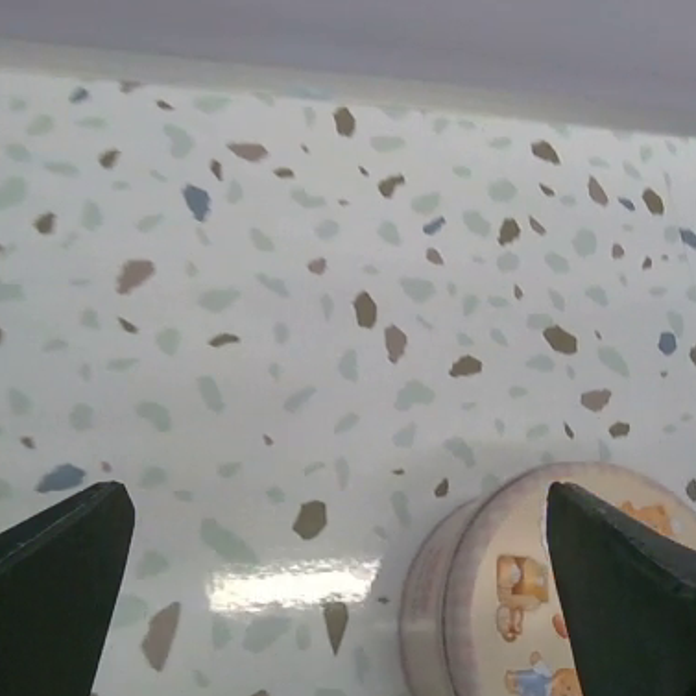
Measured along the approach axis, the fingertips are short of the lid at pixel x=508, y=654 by 0.02 meters.
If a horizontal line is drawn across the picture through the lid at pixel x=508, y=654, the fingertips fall above it.
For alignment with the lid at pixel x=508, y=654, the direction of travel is right.
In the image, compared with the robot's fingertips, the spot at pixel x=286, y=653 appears lower.
